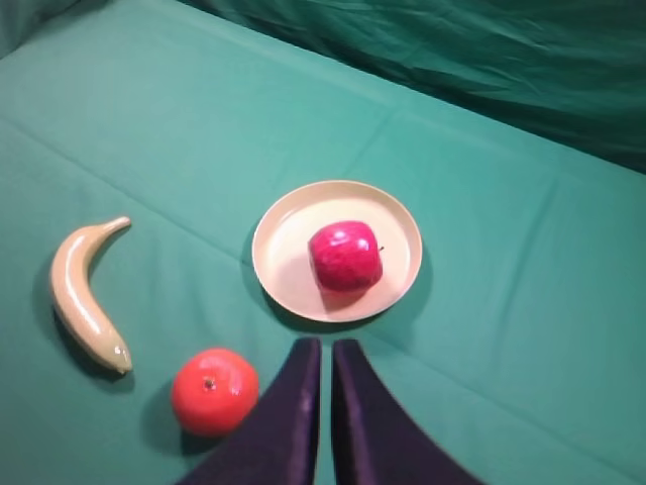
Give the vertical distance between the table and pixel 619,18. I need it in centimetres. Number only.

14.8

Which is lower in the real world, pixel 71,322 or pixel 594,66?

pixel 71,322

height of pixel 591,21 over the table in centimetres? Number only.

13.7

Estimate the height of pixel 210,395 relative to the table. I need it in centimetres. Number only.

5.2

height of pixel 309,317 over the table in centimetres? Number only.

1.9

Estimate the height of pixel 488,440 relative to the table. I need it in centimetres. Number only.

0.0

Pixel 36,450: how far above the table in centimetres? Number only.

0.0

